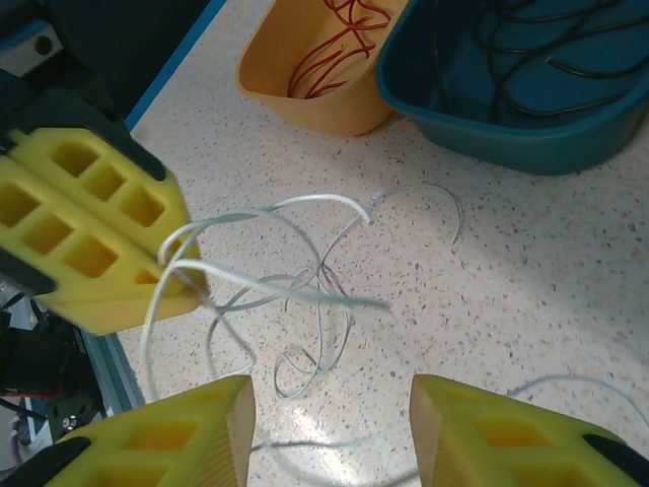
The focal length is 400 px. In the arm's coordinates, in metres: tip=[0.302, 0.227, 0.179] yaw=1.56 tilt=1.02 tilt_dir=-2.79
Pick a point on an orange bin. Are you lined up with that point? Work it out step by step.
Orange bin: pixel (294, 27)
Spot straight below the gripper: (480, 422)
Gap right in the picture ≈ -0.110 m
Gap up in the picture ≈ 0.368 m
Picture right, in the arm's axes = (cos(yaw), sin(yaw)) = (cos(1.56), sin(1.56)) = (0.011, 1.000)
Picture up, in the arm's axes = (-sin(yaw), cos(yaw)) = (-1.000, 0.011)
Move = gap right × picture right + gap up × picture up = -0.110 × (0.011, 1.000) + 0.368 × (-1.000, 0.011) = (-0.369, -0.106) m
Target = tip + move = (0.302, 0.227) + (-0.369, -0.106) = (-0.067, 0.121) m
Length of the move = √((-0.369)² + (-0.106)²) = 0.384 m
Lined up (within 0.02 m)? 0.384 ≥ 0.02, so no
